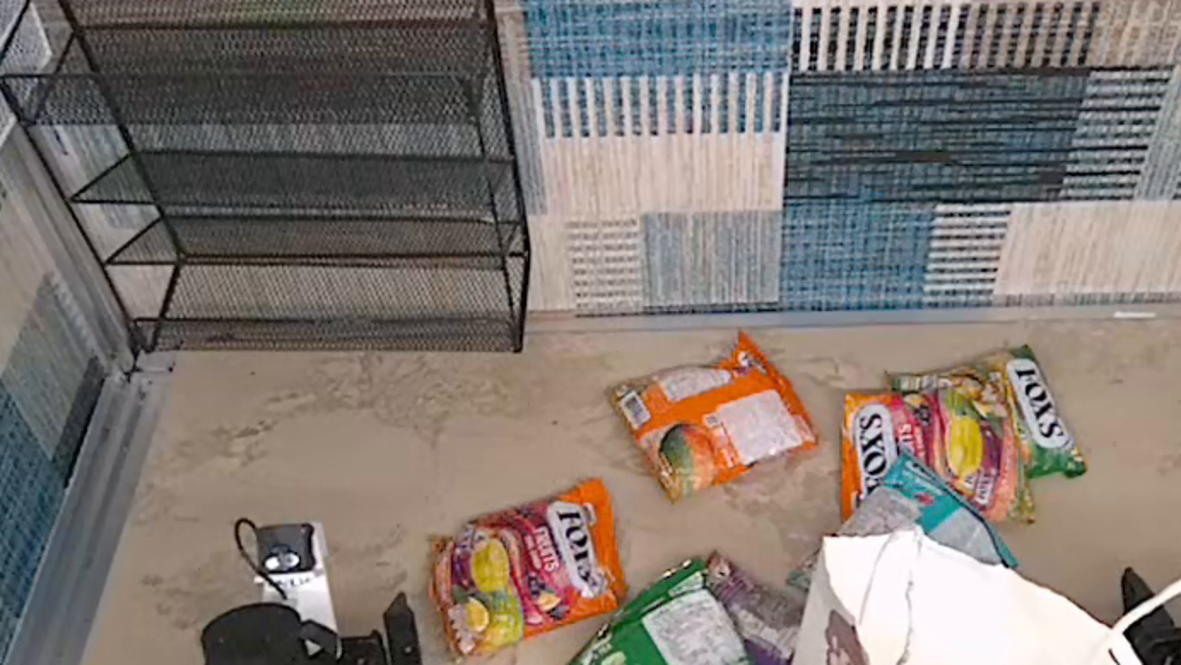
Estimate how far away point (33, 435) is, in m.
1.12
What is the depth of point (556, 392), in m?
1.19
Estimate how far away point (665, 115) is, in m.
1.12
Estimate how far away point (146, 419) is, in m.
1.19
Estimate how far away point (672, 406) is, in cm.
113.1
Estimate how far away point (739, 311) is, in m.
1.29
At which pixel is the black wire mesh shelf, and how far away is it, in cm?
(269, 158), 113.5 cm
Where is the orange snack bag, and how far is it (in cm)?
(708, 424), 111.2 cm
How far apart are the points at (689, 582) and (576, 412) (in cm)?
25.3
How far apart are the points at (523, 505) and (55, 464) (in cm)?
44.0
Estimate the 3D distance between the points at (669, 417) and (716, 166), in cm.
23.3
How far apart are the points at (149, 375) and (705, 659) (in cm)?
64.0
